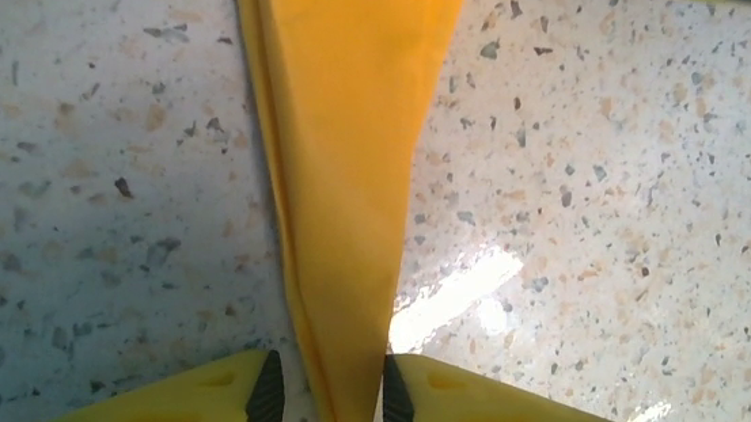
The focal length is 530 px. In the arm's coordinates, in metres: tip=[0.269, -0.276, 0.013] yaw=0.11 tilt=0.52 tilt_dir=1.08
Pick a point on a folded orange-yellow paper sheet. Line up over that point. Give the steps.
Folded orange-yellow paper sheet: pixel (344, 132)
Going straight down, the gripper lands at: (329, 378)
Offset right in the image ≈ 0.003 m
Offset up in the image ≈ 0.044 m
Image right, in the arm's axes = (cos(yaw), sin(yaw)) = (cos(0.11), sin(0.11)) = (0.994, 0.110)
Image up, in the arm's axes = (-sin(yaw), cos(yaw)) = (-0.110, 0.994)
Move = offset right * image right + offset up * image up = 0.003 * (0.994, 0.110) + 0.044 * (-0.110, 0.994) = (-0.002, 0.044) m
Goal = tip + move = (0.269, -0.276) + (-0.002, 0.044) = (0.267, -0.232) m
Distance to move = sqrt((-0.002)^2 + 0.044^2) = 0.044 m
Lined up before moving (within 0.02 m)? 0.044 >= 0.02, so no
